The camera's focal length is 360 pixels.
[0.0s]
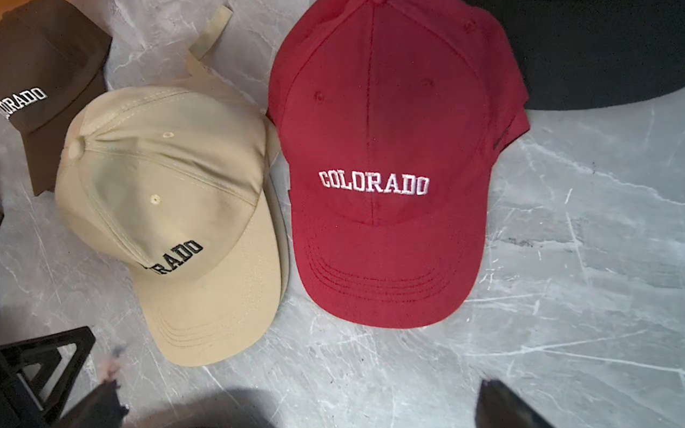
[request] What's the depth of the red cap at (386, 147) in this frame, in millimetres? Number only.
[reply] 240
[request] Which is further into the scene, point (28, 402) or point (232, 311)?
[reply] point (232, 311)
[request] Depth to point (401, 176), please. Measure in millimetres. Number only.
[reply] 256
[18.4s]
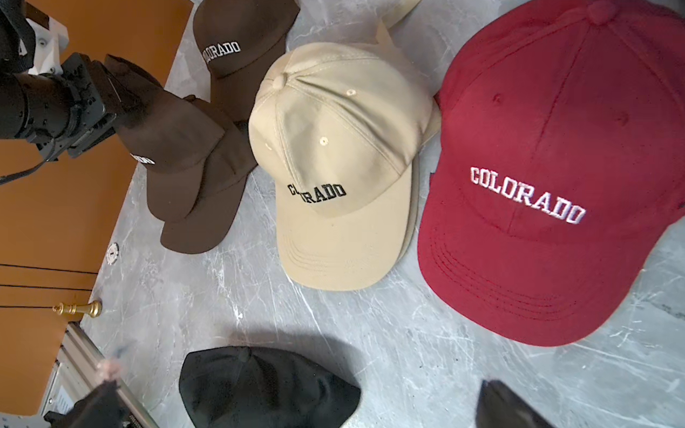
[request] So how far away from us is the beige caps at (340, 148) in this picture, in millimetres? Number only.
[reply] 357
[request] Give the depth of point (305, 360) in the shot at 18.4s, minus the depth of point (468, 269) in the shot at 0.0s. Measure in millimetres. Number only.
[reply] 89
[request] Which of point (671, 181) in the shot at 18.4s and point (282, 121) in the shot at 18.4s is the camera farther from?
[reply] point (282, 121) in the shot at 18.4s
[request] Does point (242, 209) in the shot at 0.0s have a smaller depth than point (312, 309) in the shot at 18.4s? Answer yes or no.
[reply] Yes.
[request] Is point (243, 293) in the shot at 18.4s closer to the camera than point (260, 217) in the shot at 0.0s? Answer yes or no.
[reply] No.
